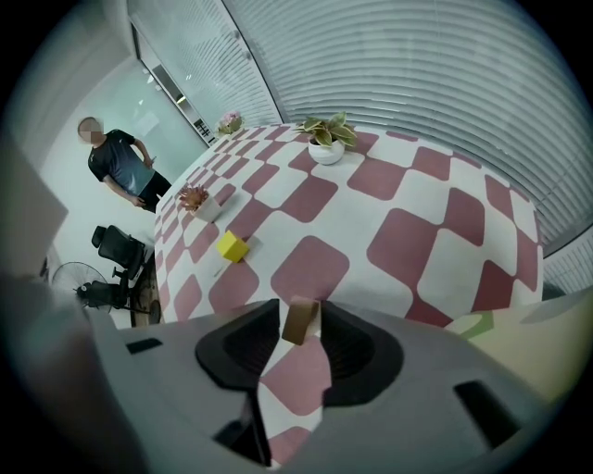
In the real scene, the point at (214, 150) and the point at (200, 258) are separated by 24.0 inches, point to point.
Given the point at (302, 356) and the point at (359, 138), the farther one from the lens is the point at (359, 138).
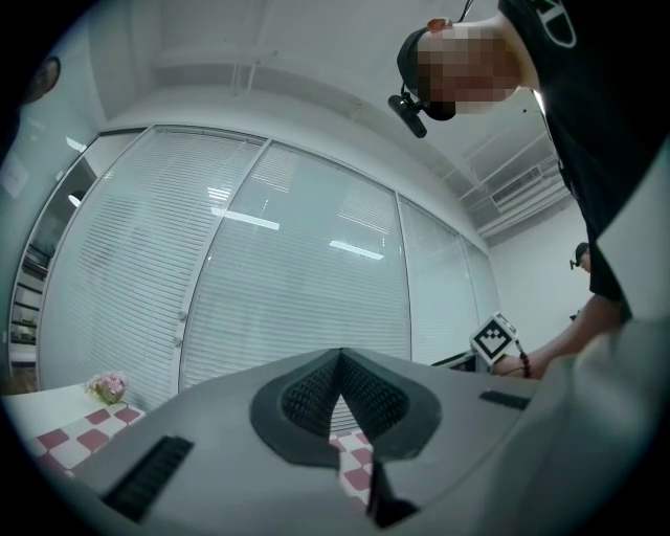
In the real scene, the point at (333, 161) and the point at (254, 337) are separated by 49.1 inches, point to point.
Given the point at (254, 337) and the point at (316, 348), the farther one from the lens is the point at (316, 348).
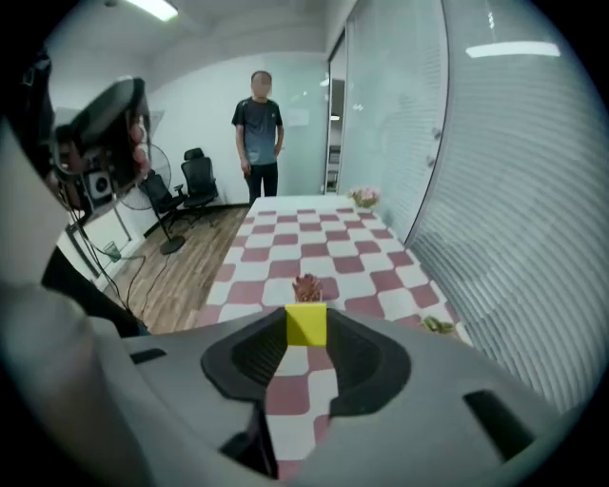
In the real scene, the point at (314, 165) and the point at (209, 158) are separated by 75.4 inches, point to point.
Given the point at (374, 286) and the point at (190, 246), the farther one from the lens is the point at (190, 246).
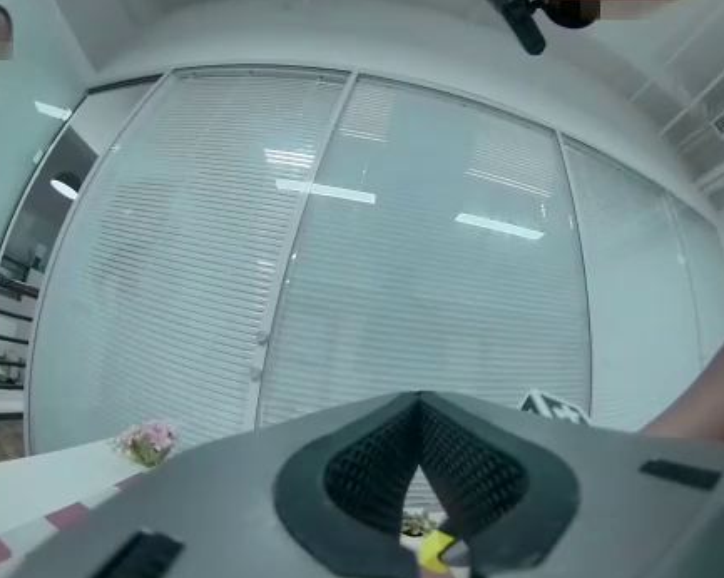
In the real scene, the point at (475, 391) and the point at (338, 259) are separated by 22.5 inches, point to point.
Given the point at (341, 47) and the point at (485, 326), the farther one from the lens is the point at (341, 47).
